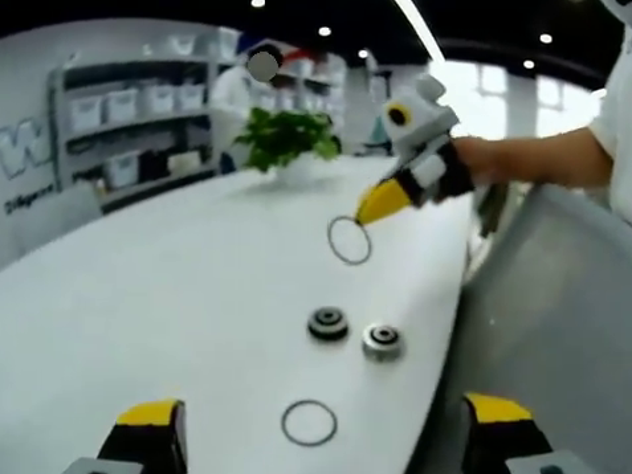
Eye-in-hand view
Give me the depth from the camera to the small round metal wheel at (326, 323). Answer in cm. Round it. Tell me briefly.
Estimated at 29 centimetres.
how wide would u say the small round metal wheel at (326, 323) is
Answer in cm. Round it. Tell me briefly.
roughly 4 centimetres
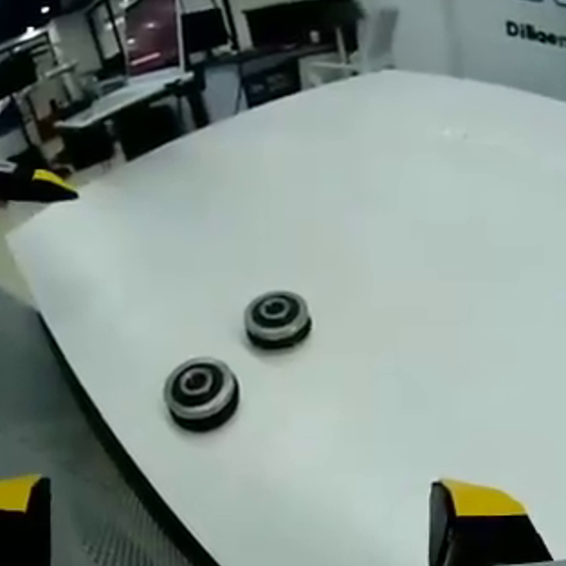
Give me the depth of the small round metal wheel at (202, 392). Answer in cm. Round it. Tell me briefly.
Estimated at 21 centimetres.
